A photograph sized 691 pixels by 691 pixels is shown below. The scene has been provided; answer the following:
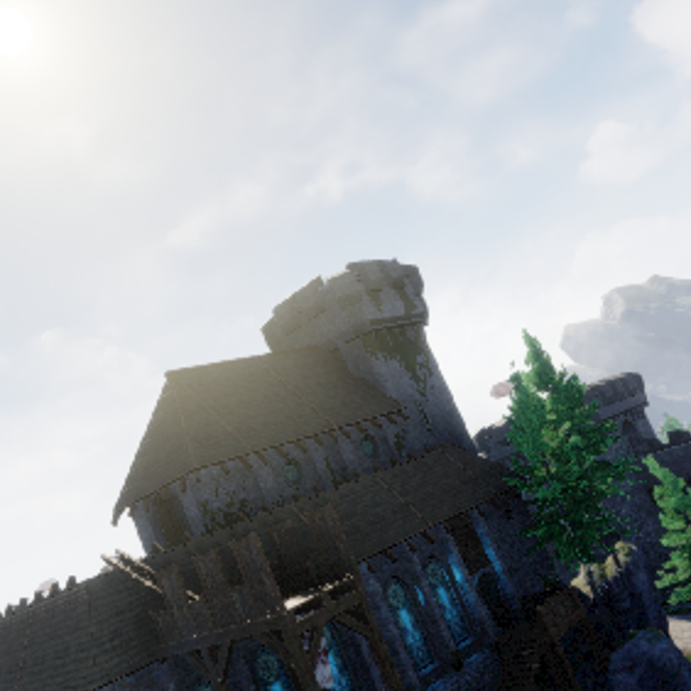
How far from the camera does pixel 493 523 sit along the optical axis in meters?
41.3

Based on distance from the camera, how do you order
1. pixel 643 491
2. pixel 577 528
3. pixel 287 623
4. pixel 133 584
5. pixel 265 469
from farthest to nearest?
pixel 643 491
pixel 577 528
pixel 265 469
pixel 133 584
pixel 287 623

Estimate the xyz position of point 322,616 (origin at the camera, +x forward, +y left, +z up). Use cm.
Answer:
(2139, 76, -754)

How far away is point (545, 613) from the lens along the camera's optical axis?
35184 millimetres

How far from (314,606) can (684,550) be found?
37526 mm

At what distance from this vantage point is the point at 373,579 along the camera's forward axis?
1294 inches

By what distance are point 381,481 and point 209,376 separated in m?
9.97

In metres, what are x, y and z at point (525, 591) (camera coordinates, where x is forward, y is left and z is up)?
(40.67, -8.61, -12.51)

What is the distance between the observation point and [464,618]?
120ft

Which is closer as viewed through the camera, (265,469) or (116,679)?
(116,679)

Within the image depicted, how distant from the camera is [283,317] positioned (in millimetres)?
47752

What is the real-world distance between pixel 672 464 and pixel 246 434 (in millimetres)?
42650

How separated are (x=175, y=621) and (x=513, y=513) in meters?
23.9

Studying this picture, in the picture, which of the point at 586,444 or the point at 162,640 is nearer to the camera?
the point at 162,640

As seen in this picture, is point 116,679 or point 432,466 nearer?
point 116,679

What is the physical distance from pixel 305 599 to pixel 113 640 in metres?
7.26

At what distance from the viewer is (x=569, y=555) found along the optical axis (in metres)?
41.1

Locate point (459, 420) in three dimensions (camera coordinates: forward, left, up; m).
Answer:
(48.64, -6.37, -4.73)

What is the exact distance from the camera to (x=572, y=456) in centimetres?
4067

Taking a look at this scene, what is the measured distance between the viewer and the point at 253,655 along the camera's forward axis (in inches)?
1080

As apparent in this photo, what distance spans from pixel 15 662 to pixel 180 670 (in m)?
7.42

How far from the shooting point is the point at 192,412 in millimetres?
35860

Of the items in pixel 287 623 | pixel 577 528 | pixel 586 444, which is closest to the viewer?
pixel 287 623
